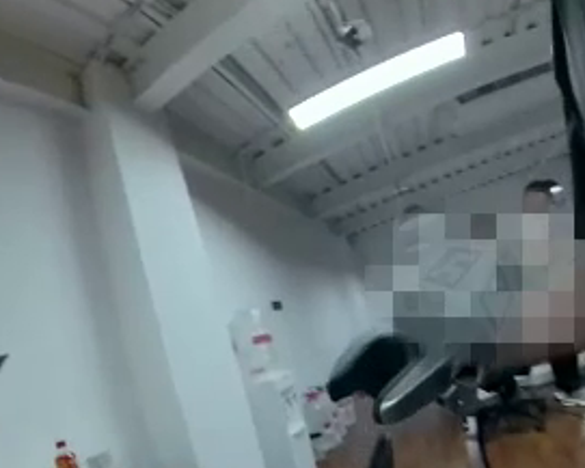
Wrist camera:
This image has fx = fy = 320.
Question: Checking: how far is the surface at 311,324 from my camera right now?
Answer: Around 3.68 m.

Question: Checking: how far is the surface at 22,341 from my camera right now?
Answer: Around 0.88 m.

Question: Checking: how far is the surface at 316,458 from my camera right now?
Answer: Around 2.20 m.

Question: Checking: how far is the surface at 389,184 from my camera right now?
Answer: Around 4.71 m.

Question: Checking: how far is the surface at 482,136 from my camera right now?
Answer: Around 4.17 m.

